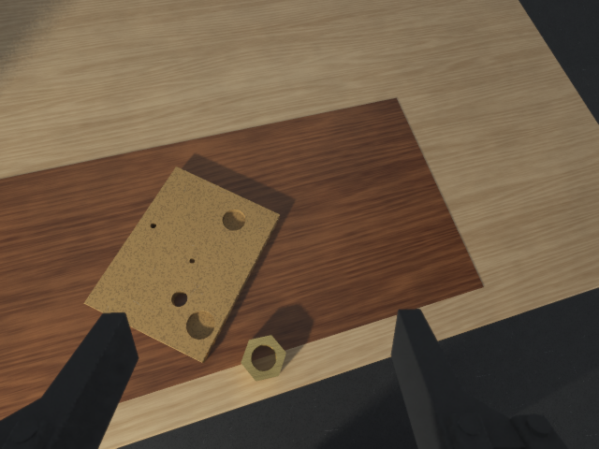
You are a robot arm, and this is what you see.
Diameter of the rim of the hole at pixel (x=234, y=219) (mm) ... 25mm
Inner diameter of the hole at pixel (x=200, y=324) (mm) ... 28mm
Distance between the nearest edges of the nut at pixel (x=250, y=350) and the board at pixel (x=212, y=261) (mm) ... 31mm
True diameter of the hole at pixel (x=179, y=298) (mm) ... 16mm
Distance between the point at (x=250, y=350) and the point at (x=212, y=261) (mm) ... 100mm
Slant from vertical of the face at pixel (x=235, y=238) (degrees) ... 90 degrees
